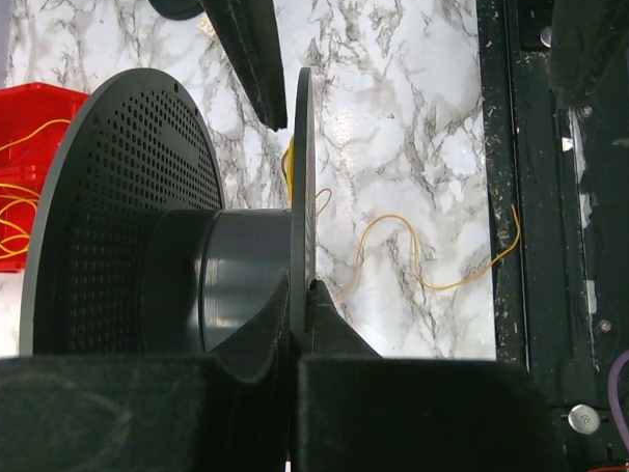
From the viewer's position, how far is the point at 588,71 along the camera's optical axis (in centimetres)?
8.9

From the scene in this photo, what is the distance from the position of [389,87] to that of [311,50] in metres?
0.118

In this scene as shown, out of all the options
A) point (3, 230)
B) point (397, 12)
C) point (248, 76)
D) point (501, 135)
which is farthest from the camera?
point (3, 230)

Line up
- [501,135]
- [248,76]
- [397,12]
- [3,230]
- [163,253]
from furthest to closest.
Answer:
[3,230]
[397,12]
[501,135]
[163,253]
[248,76]

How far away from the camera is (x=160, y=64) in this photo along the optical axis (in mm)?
588

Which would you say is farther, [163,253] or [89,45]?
[89,45]

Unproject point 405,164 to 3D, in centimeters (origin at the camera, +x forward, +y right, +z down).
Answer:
(49.4, 11.1, -8.7)

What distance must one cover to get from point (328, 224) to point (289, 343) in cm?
41.9

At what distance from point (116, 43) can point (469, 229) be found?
571 mm

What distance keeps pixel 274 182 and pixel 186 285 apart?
0.382m

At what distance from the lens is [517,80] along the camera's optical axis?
478 millimetres

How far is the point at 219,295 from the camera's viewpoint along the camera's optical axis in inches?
6.14

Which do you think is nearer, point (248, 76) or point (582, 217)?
point (248, 76)

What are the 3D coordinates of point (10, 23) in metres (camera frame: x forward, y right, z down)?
(0.659, -0.488, -0.342)

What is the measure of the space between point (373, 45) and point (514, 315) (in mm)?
375

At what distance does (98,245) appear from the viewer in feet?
0.418

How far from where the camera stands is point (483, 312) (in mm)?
456

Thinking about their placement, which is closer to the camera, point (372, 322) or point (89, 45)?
point (372, 322)

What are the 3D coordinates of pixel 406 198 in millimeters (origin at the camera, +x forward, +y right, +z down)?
(489, 111, -45)

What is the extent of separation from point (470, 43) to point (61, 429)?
1.866ft

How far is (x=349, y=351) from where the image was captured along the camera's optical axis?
0.083 meters

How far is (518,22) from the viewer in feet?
1.586

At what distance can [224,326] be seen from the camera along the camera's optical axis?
6.13 inches
